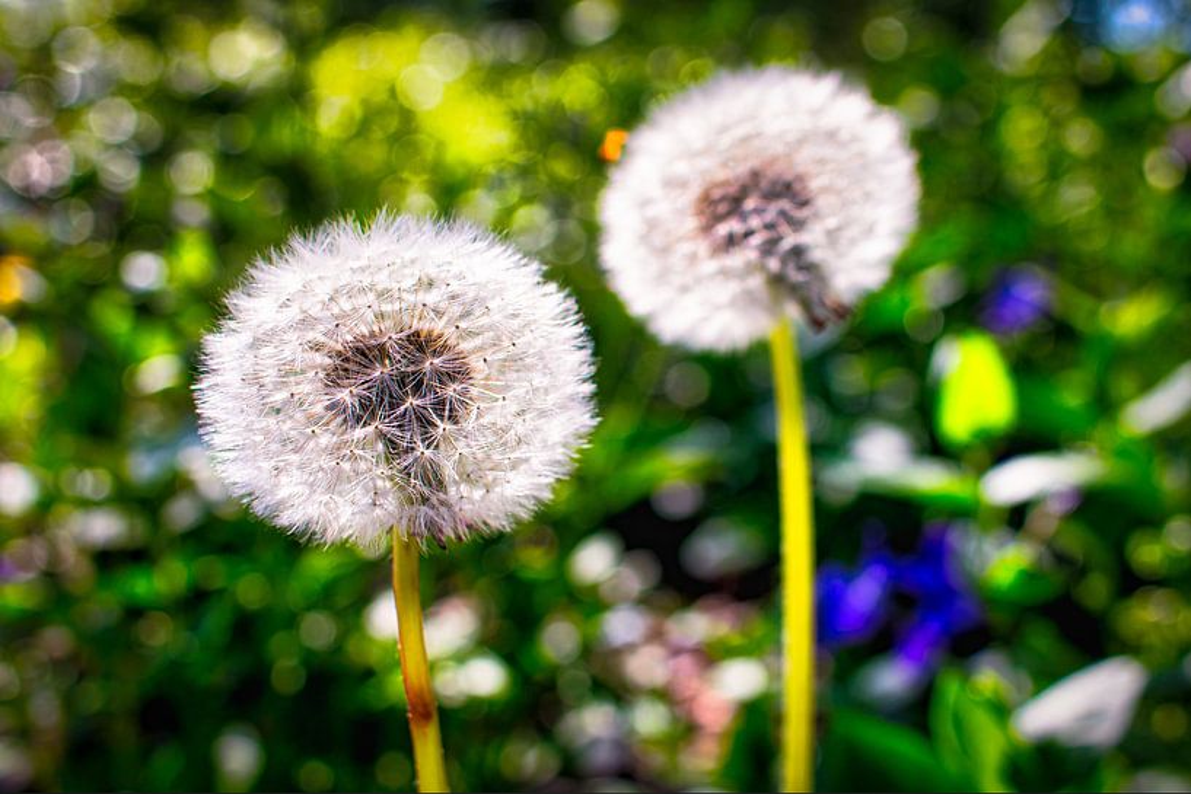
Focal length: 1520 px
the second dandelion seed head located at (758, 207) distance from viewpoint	21.3 centimeters
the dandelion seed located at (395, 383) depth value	16.7 centimeters
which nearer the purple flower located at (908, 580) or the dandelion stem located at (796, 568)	the dandelion stem
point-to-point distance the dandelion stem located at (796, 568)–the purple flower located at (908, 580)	12.5 centimeters
